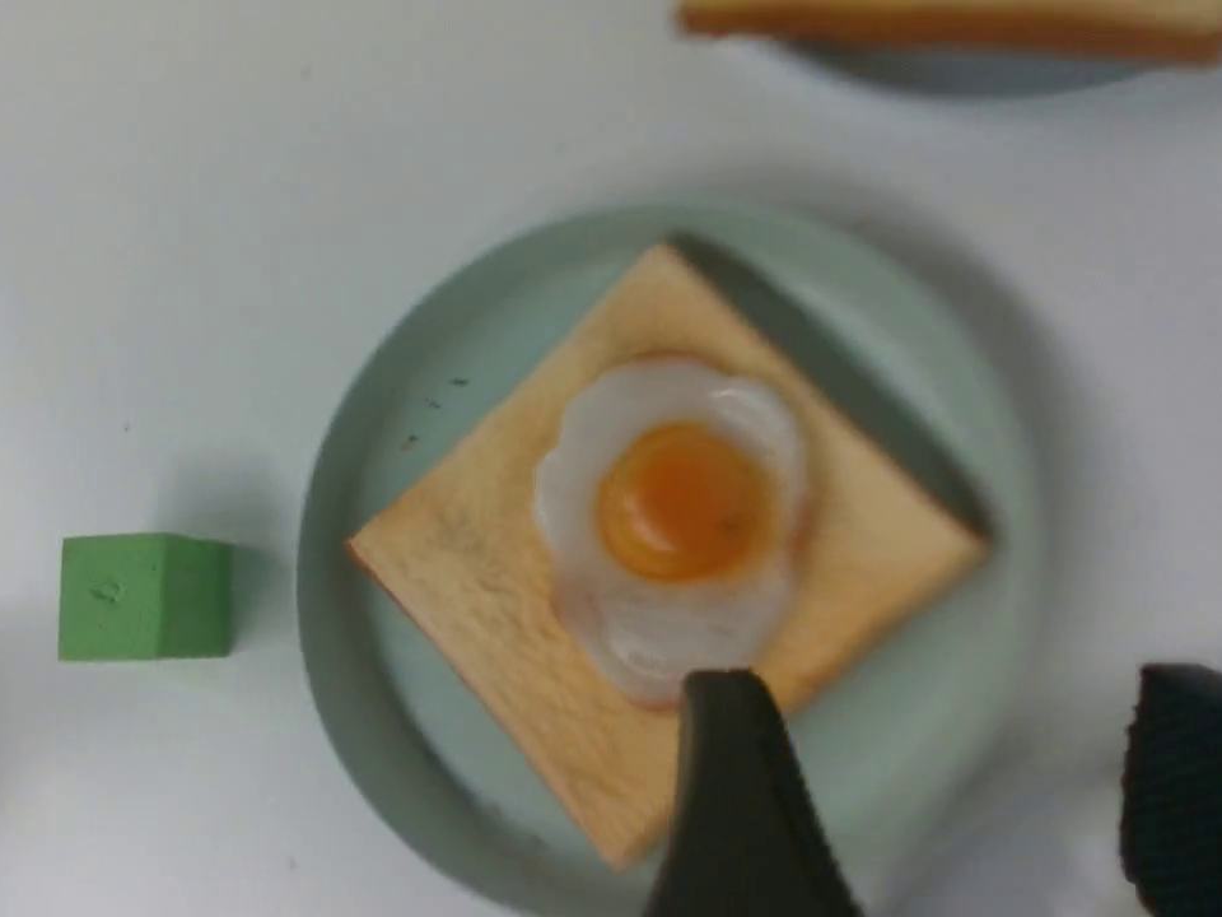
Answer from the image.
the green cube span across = 4.8 cm.
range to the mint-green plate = 27.9 cm.
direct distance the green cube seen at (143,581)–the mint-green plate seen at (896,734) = 20.0 cm.
